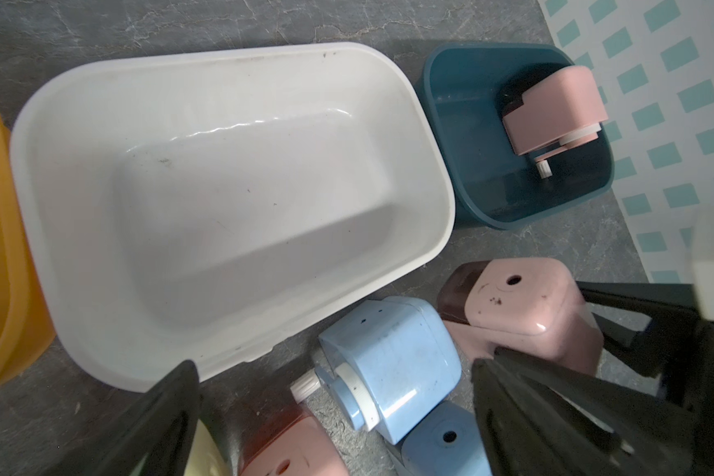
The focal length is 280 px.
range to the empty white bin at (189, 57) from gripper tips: 18 cm
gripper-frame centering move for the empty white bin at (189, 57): 8 cm to the left; 10 cm up
